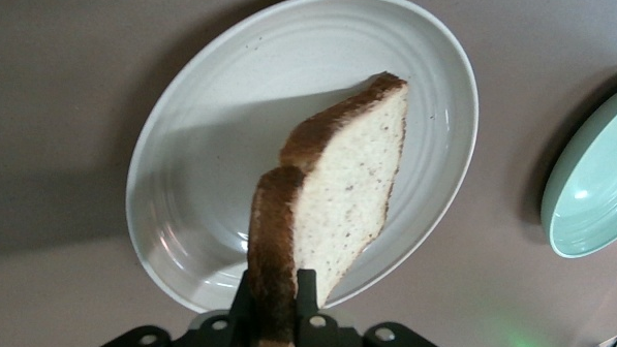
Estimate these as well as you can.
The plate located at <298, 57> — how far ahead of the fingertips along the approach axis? 1.5 inches
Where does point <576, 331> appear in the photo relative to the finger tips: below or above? below
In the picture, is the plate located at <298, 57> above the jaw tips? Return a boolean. true
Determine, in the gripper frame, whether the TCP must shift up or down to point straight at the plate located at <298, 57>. up
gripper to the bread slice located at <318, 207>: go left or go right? right
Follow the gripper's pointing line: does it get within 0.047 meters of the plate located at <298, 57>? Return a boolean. false
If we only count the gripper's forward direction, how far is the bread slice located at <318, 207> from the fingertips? 0.3 inches
